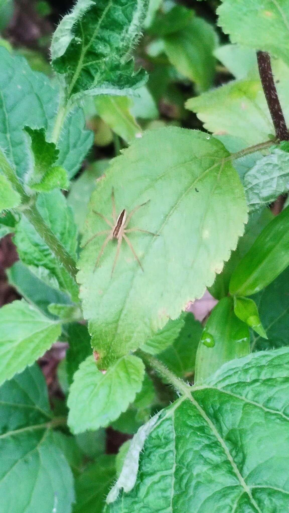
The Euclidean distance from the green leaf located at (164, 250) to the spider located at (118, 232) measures 15 mm.
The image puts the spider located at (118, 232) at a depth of 166 mm.
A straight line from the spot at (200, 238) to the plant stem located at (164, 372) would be 60 mm long.
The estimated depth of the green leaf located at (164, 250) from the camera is 163 mm.
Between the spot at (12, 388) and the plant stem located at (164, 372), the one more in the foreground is the plant stem located at (164, 372).
